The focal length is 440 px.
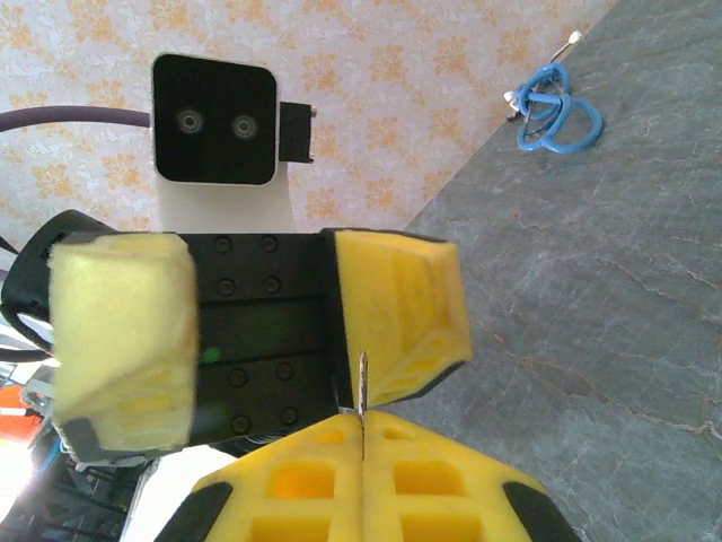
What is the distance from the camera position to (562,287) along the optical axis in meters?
0.36

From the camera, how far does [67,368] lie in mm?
79

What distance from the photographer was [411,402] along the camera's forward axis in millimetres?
421

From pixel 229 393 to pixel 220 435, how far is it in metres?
0.01

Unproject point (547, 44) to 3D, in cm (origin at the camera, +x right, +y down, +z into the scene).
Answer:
(26.5, -32.3, 63.6)

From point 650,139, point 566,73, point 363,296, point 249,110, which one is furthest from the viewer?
point 566,73

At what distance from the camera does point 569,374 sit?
0.31 metres

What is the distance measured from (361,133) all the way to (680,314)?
47.9 cm

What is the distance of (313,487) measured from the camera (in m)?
0.07

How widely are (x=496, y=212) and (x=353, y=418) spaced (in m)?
0.44

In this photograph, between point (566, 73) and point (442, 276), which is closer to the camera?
point (442, 276)

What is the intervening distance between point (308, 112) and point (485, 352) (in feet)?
0.93

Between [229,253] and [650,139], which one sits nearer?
[229,253]

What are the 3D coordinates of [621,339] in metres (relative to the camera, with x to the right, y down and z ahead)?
(0.173, 0.049, 0.297)

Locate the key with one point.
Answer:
(362, 391)

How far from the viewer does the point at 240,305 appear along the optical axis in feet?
0.49

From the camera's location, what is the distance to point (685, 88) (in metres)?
0.38

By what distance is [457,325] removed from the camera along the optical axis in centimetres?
9.5
